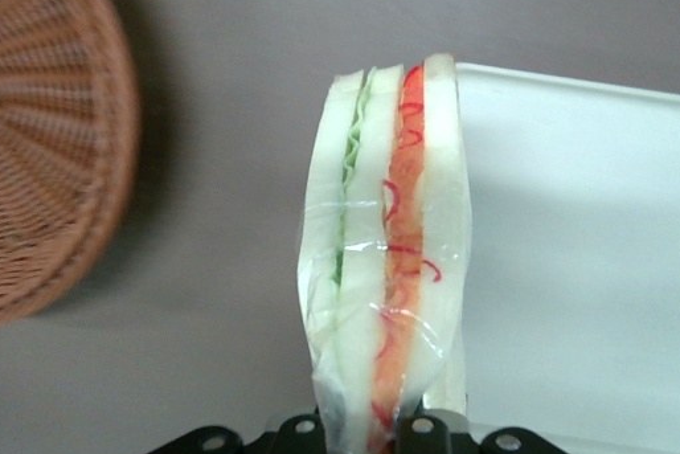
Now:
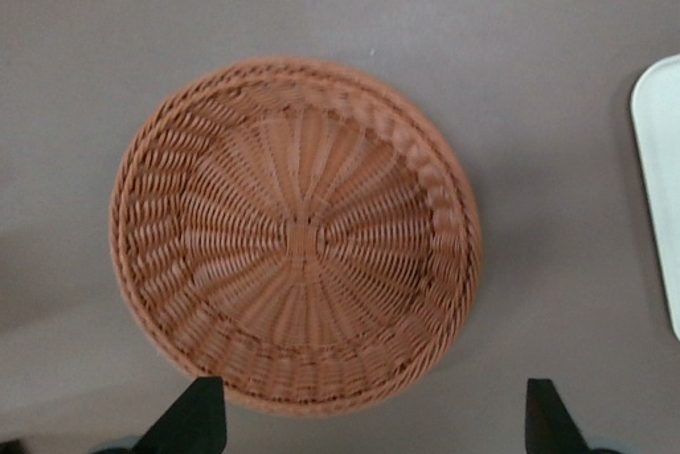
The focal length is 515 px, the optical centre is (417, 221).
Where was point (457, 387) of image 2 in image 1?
[96, 358]
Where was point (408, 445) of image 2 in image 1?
[16, 403]
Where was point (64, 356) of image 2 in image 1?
out of view
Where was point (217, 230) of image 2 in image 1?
out of view
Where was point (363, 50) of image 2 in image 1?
out of view
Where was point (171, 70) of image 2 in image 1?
out of view
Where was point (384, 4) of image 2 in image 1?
out of view
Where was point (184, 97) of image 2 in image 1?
out of view
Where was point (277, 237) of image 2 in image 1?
out of view
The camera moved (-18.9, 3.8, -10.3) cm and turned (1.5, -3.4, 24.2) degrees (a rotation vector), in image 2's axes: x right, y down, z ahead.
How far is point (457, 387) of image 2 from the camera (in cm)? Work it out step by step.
Match in image 1: (96, 358)
Lens distortion: small
Without the rotation = (96, 358) rotated by (-1.5, 3.4, -24.2) degrees = (217, 479)
Shift in x = 217 - 457 = -240 px
Pixels from centre = 217 - 417 = -200 px
Depth = (focal length × move right - pixels from centre × move ahead) / shift = (515 × (-18.9) - (-200) × (-10.3)) / (-240) = (-9733.5 - 2060) / (-240) = -11793.5 / (-240) = 49.1 cm
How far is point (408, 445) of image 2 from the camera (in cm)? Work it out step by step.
Match in image 1: (16, 403)
Lens distortion: small
Without the rotation = (16, 403) rotated by (-1.5, 3.4, -24.2) degrees = (165, 550)
Shift in x = 165 - 408 = -243 px
Pixels from centre = 165 - 417 = -252 px
Depth = (focal length × move right - pixels from centre × move ahead) / shift = (515 × (-18.9) - (-252) × (-10.3)) / (-243) = (-9733.5 - 2595.6) / (-243) = -12329.1 / (-243) = 50.7 cm
